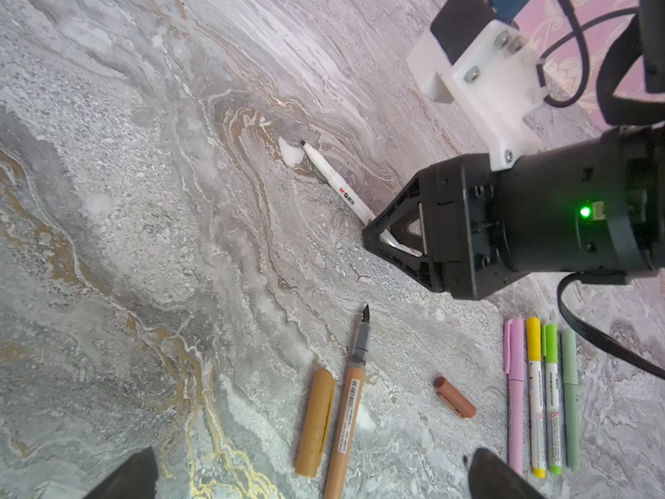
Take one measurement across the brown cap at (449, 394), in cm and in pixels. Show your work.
True size ≈ 4.4 cm
Edges: (435, 380), (472, 417)
Size in the image = √((472 − 435)² + (417 − 380)²) = 52 px
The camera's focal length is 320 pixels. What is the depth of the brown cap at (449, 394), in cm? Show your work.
Distance = focal length × true size ÷ size in the image = 320 × 4.4 ÷ 52 = 27.1 cm
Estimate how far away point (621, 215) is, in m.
0.123
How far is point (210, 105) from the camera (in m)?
0.211
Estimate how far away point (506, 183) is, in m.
0.161
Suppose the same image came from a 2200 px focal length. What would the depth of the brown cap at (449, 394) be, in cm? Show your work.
Distance = focal length × true size ÷ size in the image = 2200 × 4.4 ÷ 52 = 186.2 cm
